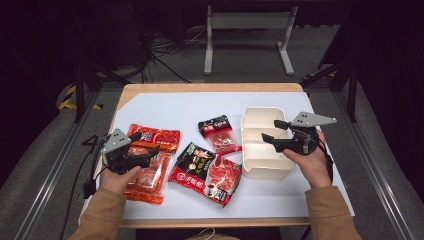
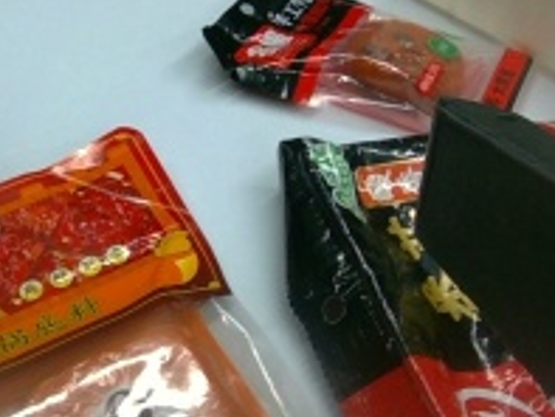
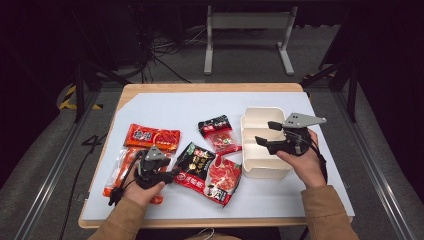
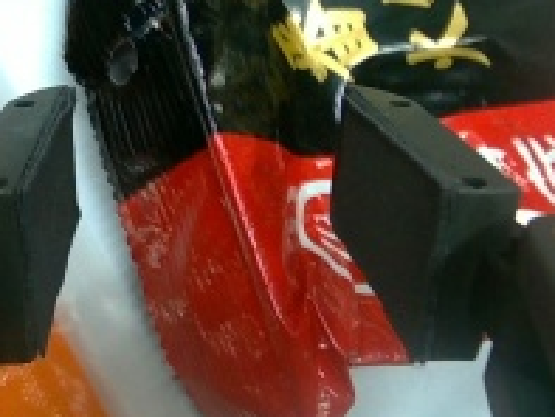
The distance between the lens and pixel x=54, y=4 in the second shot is 0.349 meters.
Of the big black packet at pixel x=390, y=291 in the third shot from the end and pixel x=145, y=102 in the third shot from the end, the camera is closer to the big black packet at pixel x=390, y=291 in the third shot from the end.
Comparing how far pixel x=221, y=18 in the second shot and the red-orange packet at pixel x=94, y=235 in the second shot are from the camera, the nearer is the red-orange packet at pixel x=94, y=235 in the second shot.
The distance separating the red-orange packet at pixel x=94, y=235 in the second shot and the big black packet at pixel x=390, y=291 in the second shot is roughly 0.111 meters.
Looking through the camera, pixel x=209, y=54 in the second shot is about 0.335 meters away.
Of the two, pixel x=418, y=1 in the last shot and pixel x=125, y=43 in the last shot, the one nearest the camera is pixel x=125, y=43 in the last shot.
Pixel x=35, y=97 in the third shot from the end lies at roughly 0.293 meters from the camera.
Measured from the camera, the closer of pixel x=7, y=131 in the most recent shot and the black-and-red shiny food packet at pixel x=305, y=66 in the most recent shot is pixel x=7, y=131 in the most recent shot.
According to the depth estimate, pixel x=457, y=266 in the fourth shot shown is 0.084 meters from the camera.
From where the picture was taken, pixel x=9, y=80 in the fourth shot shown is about 0.136 meters away.
